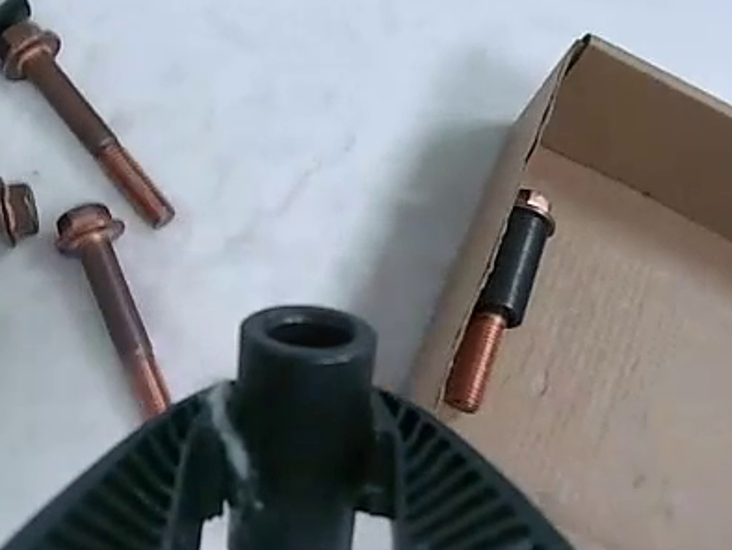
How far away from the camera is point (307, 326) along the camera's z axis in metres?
0.13

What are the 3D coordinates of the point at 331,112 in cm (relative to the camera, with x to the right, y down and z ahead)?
(-1.4, -6.7, 34.3)

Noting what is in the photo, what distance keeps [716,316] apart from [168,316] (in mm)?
215

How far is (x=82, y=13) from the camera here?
32.6cm

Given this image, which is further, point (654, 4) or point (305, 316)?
point (654, 4)

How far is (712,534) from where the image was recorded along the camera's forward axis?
11.97 inches

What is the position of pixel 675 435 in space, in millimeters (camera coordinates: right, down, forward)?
(114, 60, 315)

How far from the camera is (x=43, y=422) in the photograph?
251mm

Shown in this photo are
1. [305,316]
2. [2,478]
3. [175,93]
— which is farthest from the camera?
[175,93]

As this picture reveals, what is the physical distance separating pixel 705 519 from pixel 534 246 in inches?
4.57

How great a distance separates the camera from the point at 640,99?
31.5 cm

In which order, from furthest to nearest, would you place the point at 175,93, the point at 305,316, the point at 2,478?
the point at 175,93
the point at 2,478
the point at 305,316

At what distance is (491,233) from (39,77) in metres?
0.17

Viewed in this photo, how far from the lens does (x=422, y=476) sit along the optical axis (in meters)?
0.11

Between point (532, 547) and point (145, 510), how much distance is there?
1.84 inches

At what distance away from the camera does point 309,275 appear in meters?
0.31

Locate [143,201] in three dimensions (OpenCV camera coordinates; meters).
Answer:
(-0.076, -0.025, 0.286)

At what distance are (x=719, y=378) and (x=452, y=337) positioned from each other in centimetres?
13.1

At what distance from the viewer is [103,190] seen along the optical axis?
288mm

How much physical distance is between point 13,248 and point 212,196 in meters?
0.07

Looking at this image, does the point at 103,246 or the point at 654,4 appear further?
the point at 654,4

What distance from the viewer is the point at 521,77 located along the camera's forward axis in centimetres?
38.0

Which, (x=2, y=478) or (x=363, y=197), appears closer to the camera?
(x=2, y=478)
